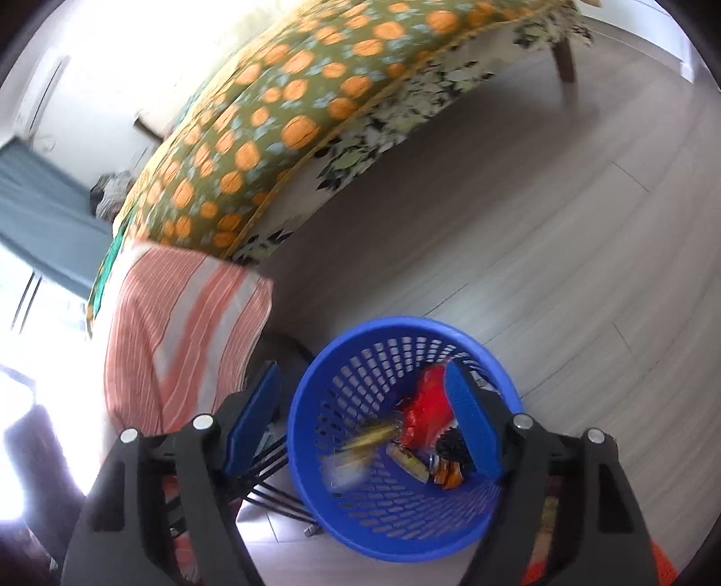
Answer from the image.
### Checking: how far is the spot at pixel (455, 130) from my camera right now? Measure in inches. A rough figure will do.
25 in

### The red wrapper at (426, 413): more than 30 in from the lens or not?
nope

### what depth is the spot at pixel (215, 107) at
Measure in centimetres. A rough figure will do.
36 cm

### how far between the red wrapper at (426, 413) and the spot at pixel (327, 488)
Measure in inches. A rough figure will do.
7 in

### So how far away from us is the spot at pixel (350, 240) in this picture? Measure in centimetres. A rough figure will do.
71 cm

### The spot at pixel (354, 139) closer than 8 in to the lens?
nope

